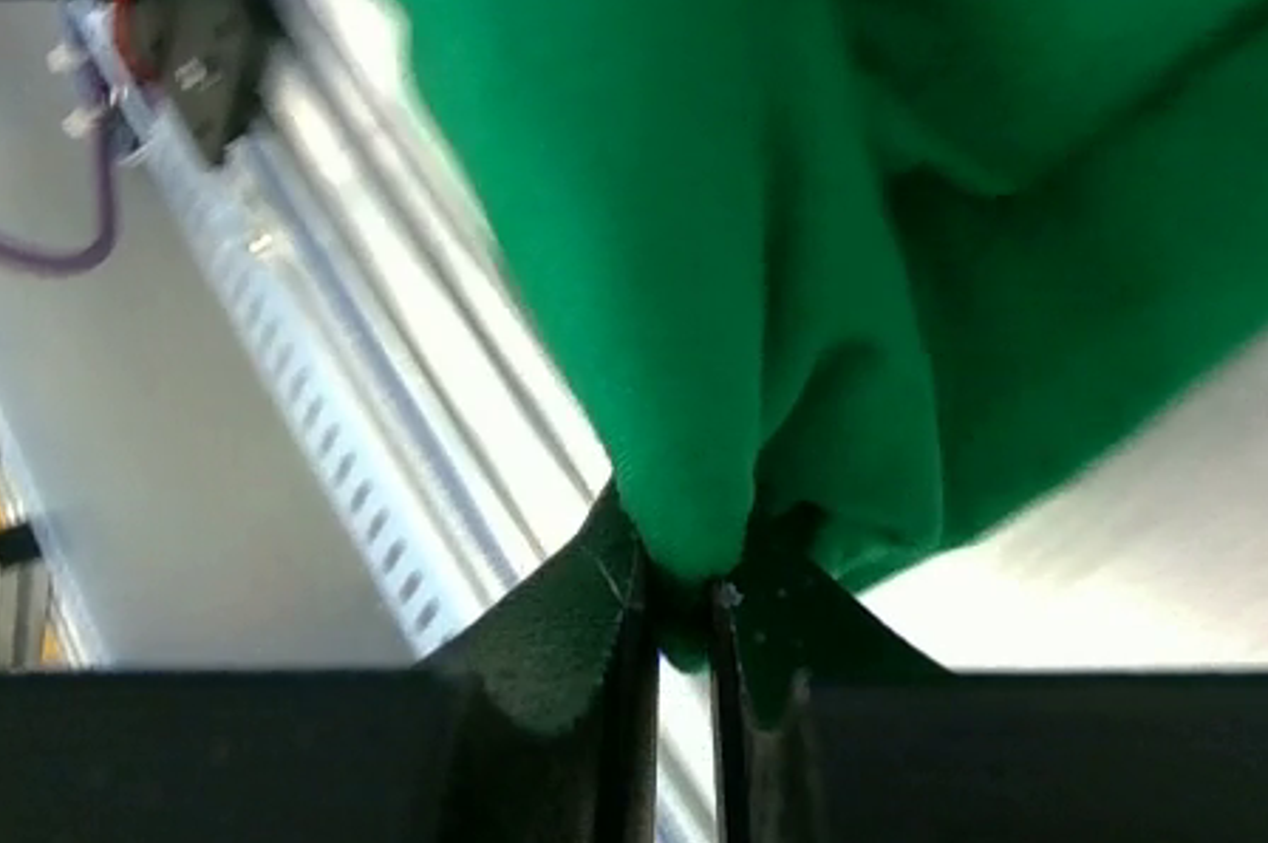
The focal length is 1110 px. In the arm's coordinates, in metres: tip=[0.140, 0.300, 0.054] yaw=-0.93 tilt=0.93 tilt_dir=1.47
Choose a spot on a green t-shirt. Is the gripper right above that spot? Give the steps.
Green t-shirt: pixel (938, 24)
Going straight down, the gripper lands at: (913, 367)
Error right in the image ≈ 0.000 m
Error up in the image ≈ 0.056 m
Image right, in the arm's axes = (cos(yaw), sin(yaw)) = (cos(-0.93), sin(-0.93)) = (0.598, -0.802)
Image up, in the arm's axes = (-sin(yaw), cos(yaw)) = (0.802, 0.598)
Move = error right · image right + error up · image up = 0.000 · (0.598, -0.802) + 0.056 · (0.802, 0.598) = (0.045, 0.033) m
Target = tip + move = (0.140, 0.300) + (0.045, 0.033) = (0.185, 0.333) m
Distance to move = √(0.045² + 0.033²) = 0.056 m
Lined up (within 0.02 m)? 0.056 ≥ 0.02, so no
